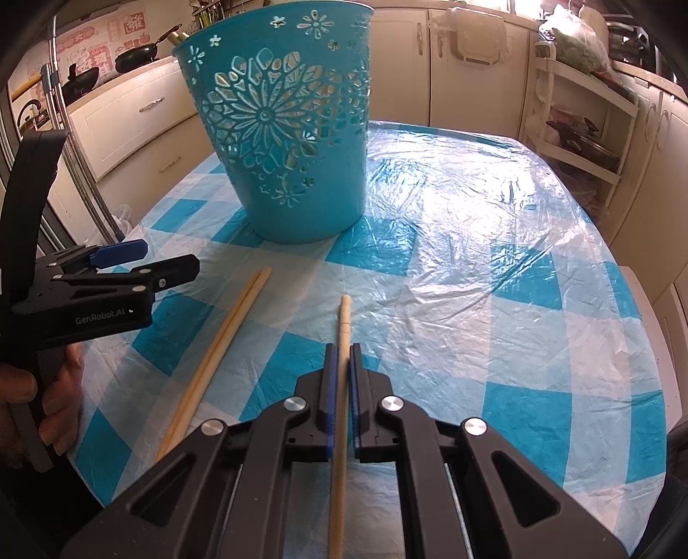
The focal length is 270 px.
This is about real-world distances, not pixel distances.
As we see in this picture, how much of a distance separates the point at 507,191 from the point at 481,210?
0.055m

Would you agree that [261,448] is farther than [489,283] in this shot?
No

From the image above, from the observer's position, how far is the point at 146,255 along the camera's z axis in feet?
0.678

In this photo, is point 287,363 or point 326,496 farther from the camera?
point 287,363

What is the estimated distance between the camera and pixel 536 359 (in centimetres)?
11.3

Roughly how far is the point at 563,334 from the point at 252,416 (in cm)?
18.1

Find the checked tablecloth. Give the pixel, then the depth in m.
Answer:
(495, 301), 0.141 m

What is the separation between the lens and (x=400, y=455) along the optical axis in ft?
0.190

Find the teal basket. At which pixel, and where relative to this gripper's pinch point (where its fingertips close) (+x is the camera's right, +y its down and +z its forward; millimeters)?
[293,172], offset (-31, -104, 13)

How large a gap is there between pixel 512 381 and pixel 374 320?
0.273 feet

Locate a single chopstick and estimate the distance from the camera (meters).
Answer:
(343,327), 0.140 meters

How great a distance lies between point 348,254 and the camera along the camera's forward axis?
0.586 ft

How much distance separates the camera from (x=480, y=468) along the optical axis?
0.150ft

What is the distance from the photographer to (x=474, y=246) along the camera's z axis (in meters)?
0.172

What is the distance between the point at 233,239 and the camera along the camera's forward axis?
0.670ft

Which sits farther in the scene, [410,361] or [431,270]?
[431,270]

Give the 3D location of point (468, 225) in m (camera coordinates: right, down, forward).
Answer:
(0.097, -0.049, 0.187)

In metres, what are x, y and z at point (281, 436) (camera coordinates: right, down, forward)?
(-0.016, 0.039, 0.060)

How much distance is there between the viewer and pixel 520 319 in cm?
13.0

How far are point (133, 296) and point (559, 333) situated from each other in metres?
0.227
